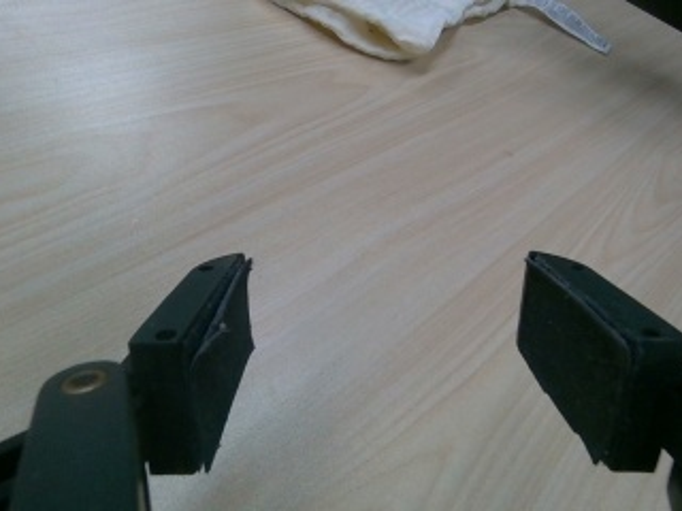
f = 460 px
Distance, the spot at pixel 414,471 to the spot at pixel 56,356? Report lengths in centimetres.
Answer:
12.3 centimetres.
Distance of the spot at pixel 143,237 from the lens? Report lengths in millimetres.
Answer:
183 millimetres.
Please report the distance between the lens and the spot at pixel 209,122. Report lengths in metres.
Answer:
0.231 metres.
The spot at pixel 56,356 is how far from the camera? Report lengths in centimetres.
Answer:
14.9 centimetres.
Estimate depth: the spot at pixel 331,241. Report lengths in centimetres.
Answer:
20.3 centimetres.
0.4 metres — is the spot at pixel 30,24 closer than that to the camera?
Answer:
Yes.
